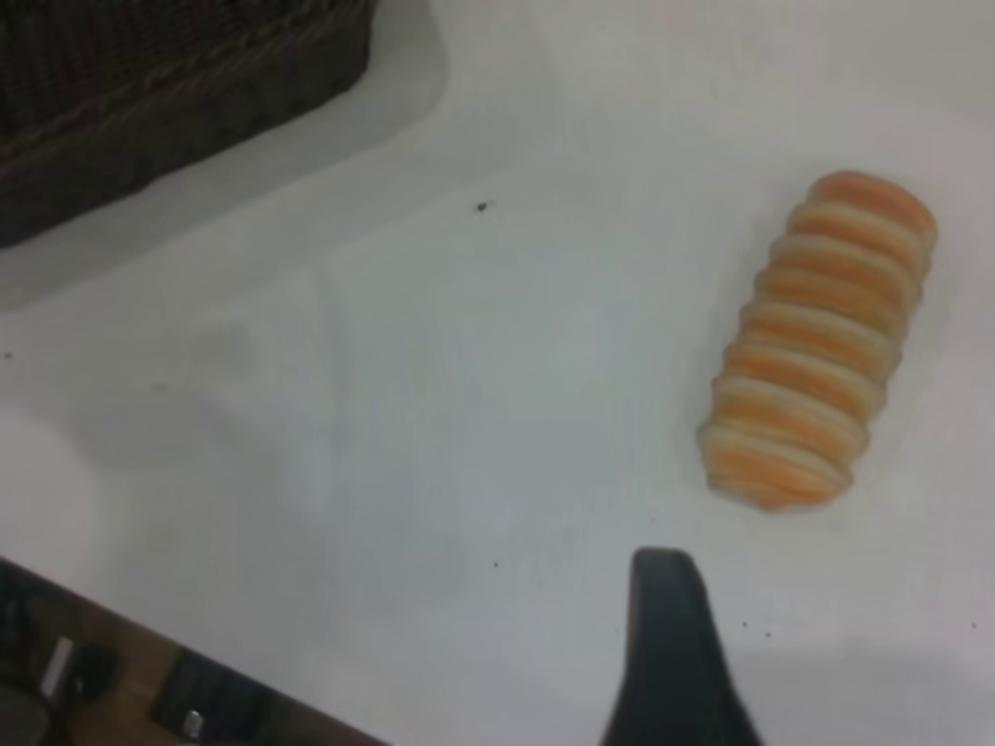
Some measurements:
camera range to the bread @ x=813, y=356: 37.4 cm
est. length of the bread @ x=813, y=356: 14.5 cm
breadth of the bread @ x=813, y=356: 6.2 cm
